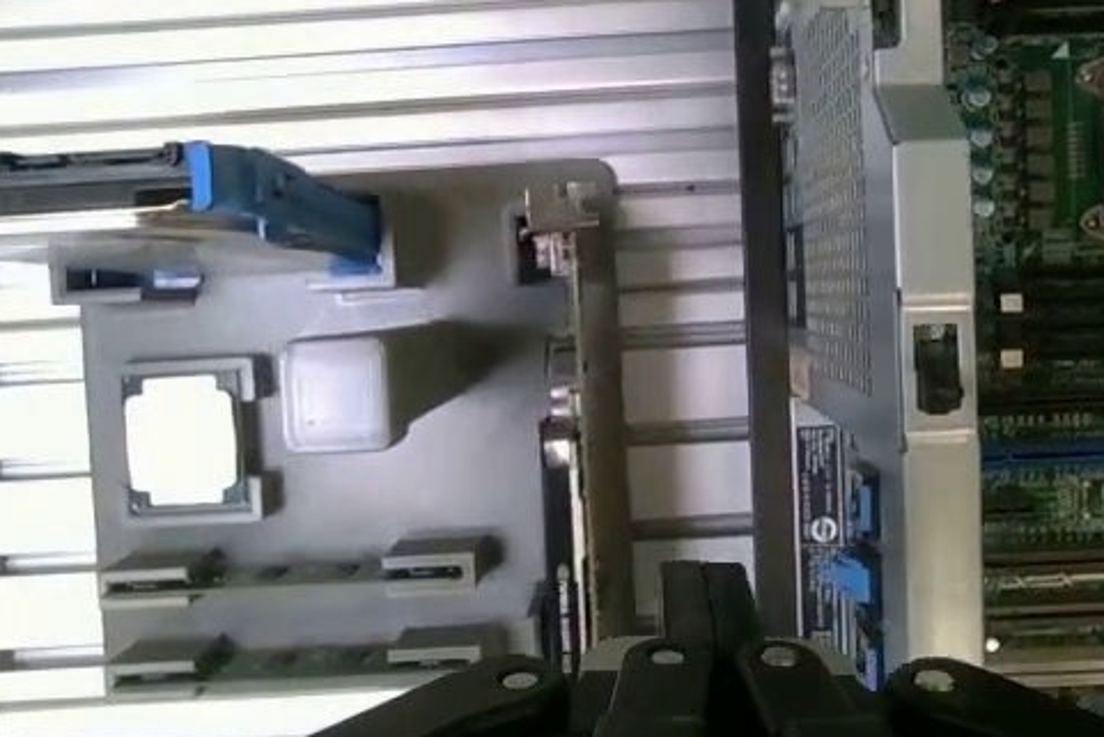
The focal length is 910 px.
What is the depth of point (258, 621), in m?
0.36
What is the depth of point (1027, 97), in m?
0.34
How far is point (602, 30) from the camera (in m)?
0.37
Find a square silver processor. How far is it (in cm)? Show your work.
Pixel: (189, 409)
Edges: (190, 358), (195, 521)
Size in pixels = √((195 − 190)² + (521 − 358)²) = 163 px
Physical size ≈ 6.4 cm
Depth = focal length × physical size / size in pixels = 910 × 6.4 / 163 = 35.7 cm
